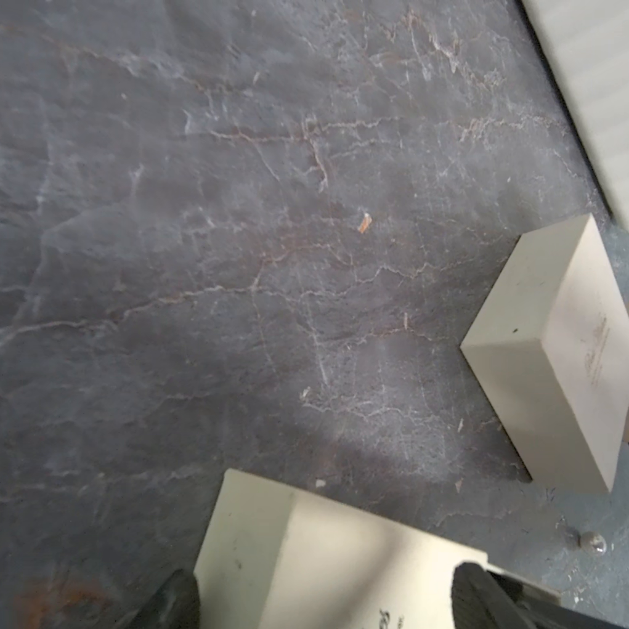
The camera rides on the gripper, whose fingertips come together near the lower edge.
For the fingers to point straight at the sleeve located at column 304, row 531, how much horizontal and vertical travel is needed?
Move the gripper 0.2 inches to the left and 0.7 inches up.
